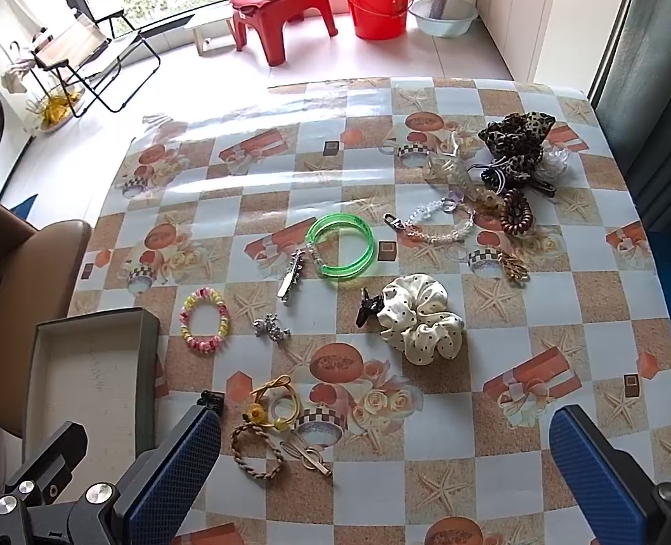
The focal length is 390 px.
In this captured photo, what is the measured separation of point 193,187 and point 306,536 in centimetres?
46.0

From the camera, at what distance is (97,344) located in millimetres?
427

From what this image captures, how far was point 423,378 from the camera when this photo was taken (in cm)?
35.8

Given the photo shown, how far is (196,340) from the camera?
0.409m

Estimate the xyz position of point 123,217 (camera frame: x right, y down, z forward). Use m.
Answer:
(-0.323, -0.087, 0.527)

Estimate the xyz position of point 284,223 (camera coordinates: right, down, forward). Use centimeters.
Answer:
(-6.2, -5.9, 46.8)

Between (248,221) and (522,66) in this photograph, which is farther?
(522,66)

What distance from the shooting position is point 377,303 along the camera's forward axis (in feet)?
1.255

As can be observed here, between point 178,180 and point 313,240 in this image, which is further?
point 178,180

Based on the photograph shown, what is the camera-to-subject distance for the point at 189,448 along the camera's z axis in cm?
10.0

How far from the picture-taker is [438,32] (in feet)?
5.035

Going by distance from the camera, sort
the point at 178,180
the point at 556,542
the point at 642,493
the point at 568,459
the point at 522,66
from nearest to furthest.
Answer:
the point at 642,493 < the point at 568,459 < the point at 556,542 < the point at 178,180 < the point at 522,66

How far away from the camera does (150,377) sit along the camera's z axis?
391 millimetres

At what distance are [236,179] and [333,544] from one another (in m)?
0.455

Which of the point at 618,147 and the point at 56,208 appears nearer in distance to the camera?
the point at 618,147

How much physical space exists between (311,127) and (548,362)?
433 millimetres

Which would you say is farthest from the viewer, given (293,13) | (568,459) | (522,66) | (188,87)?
(188,87)

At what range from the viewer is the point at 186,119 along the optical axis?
1.963 feet

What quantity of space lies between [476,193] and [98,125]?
206.3cm

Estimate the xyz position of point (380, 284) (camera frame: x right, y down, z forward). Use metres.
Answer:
(0.048, 0.013, 0.411)

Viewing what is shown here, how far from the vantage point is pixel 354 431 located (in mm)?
344

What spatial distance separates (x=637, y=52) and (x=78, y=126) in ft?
7.937

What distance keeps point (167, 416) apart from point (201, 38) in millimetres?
2077
